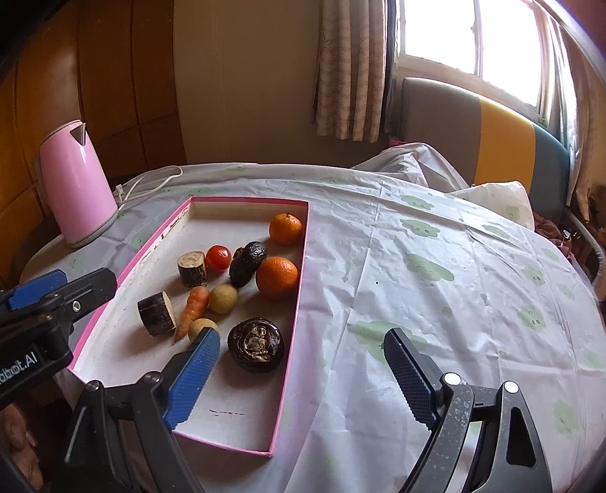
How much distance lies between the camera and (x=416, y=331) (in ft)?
0.64

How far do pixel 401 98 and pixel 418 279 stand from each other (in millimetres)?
1037

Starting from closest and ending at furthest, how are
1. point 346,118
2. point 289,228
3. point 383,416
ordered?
1. point 383,416
2. point 289,228
3. point 346,118

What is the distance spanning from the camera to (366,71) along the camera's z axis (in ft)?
2.38

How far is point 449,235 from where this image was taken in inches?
12.50

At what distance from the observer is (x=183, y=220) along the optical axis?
31.2cm

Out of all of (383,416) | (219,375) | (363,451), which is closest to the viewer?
(363,451)

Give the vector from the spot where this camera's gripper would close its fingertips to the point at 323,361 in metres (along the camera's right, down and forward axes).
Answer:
(0.016, 0.040, 0.044)

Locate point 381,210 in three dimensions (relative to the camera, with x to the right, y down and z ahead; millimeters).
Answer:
(134, -90, 363)

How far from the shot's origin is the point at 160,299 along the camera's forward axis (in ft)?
0.55

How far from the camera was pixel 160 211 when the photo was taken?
36.3 cm

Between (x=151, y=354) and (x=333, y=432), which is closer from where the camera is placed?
(x=333, y=432)

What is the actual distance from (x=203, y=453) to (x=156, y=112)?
1.74 metres

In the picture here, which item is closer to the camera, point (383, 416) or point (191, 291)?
point (383, 416)

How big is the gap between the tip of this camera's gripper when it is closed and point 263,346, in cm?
4.7

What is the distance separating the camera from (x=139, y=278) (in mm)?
224

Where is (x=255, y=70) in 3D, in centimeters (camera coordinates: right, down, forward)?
(-27.0, -114.5, 99.8)

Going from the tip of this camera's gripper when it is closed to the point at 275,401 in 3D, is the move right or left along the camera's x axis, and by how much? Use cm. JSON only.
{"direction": "left", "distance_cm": 1.9}

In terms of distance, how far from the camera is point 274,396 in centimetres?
15.0

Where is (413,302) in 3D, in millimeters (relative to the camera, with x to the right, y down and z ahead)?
(118, 39, 223)

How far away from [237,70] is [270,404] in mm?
1592

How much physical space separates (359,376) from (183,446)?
5.75 inches

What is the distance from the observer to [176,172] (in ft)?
1.67

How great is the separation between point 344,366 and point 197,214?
30.5cm

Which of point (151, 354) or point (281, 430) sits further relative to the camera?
point (151, 354)

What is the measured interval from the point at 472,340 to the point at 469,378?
4.6cm

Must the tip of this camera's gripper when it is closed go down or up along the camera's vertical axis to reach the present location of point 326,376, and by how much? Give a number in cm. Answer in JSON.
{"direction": "down", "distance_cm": 4.8}
